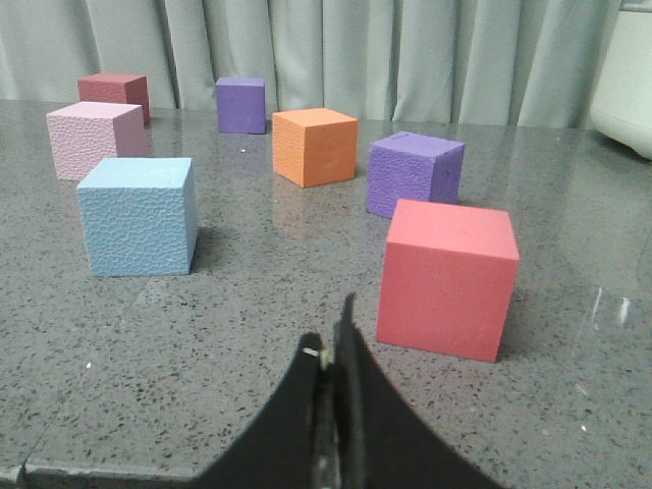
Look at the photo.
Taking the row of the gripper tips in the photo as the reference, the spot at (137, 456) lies below it.
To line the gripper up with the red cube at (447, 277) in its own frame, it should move 56mm right and 33mm down.
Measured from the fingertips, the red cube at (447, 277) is 136mm away.
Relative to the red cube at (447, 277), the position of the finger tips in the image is lower.
